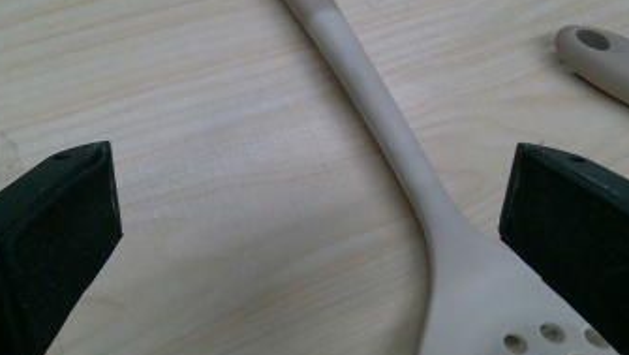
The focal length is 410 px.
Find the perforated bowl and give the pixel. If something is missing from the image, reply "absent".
absent

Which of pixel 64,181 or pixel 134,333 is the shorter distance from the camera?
Pixel 64,181.

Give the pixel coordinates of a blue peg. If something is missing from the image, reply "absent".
absent

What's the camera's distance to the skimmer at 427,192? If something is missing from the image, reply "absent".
~14.9 centimetres.

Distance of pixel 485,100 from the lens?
~17.8 centimetres.

